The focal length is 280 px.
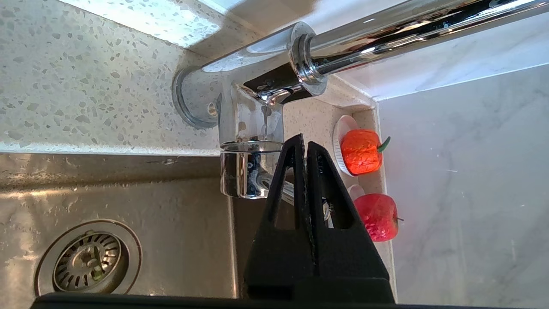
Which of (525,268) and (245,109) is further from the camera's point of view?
(525,268)

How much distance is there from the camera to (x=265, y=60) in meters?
0.18

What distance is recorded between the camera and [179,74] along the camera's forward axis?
9.08 inches

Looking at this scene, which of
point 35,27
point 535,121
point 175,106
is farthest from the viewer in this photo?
point 535,121

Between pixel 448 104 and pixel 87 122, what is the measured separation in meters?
0.48

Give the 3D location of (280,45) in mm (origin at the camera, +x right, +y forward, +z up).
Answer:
(3, 175, 71)

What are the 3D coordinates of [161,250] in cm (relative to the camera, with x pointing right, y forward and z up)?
(-16.8, 40.5, -13.4)

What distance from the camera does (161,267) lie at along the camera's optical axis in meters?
0.40

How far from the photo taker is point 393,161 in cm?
49.4

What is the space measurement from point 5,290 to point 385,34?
1.301ft

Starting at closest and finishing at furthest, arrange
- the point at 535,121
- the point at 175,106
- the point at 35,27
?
1. the point at 35,27
2. the point at 175,106
3. the point at 535,121

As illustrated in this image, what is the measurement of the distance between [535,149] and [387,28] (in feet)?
1.27

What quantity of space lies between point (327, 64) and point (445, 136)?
37.0cm

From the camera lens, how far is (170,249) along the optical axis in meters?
0.42

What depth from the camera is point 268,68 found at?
0.606 feet

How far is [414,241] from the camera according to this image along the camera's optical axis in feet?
1.55

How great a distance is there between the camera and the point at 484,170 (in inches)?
16.36

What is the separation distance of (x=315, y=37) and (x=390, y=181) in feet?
1.28

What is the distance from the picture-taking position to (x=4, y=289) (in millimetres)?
270

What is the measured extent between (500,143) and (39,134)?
0.52m

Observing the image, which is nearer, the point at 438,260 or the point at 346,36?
the point at 346,36

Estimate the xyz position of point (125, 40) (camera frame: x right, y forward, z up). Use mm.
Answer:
(-107, 194, 83)

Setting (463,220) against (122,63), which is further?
(463,220)
